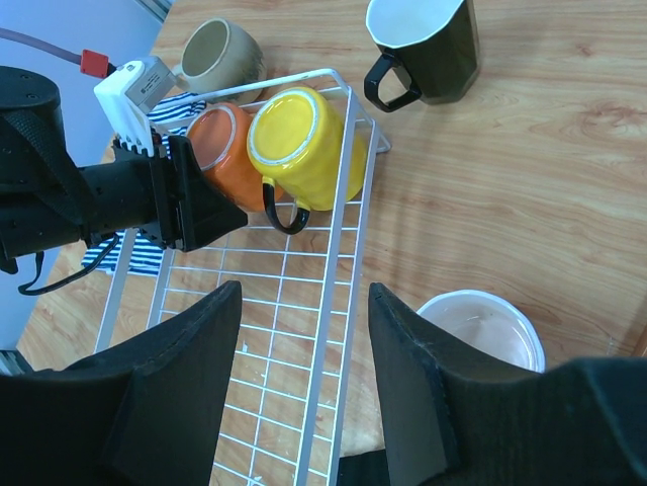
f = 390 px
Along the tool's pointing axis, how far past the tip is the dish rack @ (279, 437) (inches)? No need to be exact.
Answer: Roughly 1 inch.
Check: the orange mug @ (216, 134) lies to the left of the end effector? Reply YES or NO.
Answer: YES
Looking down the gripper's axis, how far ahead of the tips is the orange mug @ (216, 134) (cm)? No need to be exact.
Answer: Roughly 23 centimetres.
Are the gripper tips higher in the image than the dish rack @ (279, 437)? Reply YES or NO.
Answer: YES.
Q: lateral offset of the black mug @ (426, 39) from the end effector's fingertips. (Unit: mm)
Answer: Estimate: 88 millimetres right.
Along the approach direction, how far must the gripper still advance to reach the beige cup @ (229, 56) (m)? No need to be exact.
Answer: Estimated 0.40 metres.
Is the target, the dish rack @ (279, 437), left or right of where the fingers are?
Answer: For the dish rack @ (279, 437), it's left.
